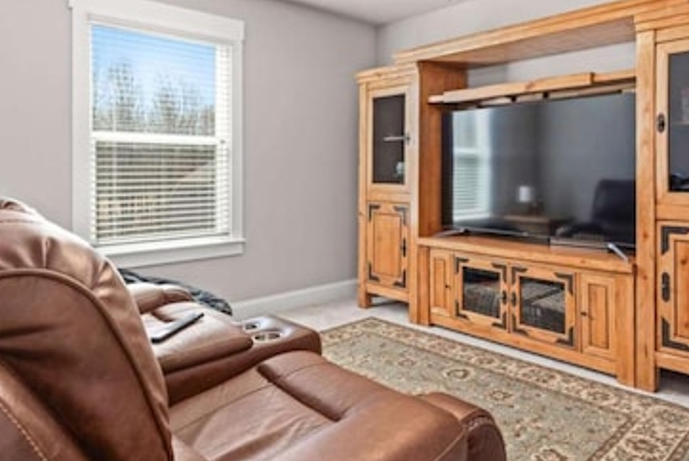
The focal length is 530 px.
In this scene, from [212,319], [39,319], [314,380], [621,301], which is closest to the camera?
[39,319]

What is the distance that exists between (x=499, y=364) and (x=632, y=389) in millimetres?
713

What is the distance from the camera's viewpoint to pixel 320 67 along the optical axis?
448 cm

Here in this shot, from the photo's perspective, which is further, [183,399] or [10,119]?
[10,119]

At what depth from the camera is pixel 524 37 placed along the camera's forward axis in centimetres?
303

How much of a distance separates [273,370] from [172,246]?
2343 mm

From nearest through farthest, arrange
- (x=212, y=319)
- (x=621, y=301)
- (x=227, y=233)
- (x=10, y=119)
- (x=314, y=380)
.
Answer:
(x=314, y=380), (x=212, y=319), (x=621, y=301), (x=10, y=119), (x=227, y=233)

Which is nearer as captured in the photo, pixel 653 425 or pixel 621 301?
pixel 653 425

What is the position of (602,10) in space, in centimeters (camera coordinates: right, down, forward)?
(139, -119, 259)

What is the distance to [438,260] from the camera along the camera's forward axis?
12.1 ft

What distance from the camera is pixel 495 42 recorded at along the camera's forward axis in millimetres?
3205

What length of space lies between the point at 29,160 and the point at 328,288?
2318 mm

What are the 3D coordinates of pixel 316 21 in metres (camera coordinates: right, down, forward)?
(-0.21, -1.76, 4.42)

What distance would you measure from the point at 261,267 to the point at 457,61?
218cm

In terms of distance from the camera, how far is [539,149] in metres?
3.20

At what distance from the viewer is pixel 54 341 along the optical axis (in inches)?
30.1

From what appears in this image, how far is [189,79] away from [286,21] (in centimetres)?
92

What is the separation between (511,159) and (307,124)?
181cm

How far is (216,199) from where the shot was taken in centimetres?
415

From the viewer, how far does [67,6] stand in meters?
3.35

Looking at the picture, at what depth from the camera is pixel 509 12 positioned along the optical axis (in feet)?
12.2

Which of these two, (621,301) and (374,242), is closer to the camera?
(621,301)

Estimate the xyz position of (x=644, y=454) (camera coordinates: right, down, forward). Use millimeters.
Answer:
(1186, 878, 2033)
